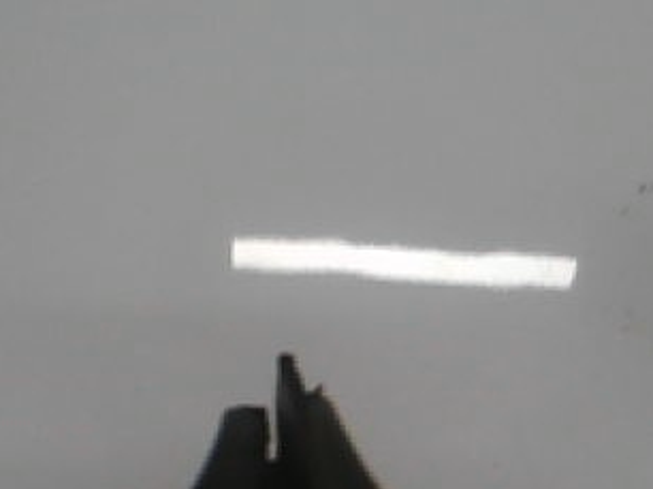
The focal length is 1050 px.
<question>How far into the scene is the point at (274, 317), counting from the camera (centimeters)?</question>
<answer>43.0 cm</answer>
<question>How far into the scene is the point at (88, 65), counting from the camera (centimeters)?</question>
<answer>43.2 cm</answer>
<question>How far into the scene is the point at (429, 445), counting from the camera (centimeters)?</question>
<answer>43.1 cm</answer>
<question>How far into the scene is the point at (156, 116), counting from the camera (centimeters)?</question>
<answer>43.1 cm</answer>
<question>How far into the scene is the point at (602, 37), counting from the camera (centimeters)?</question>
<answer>43.9 cm</answer>
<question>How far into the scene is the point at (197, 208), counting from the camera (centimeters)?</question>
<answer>43.0 cm</answer>
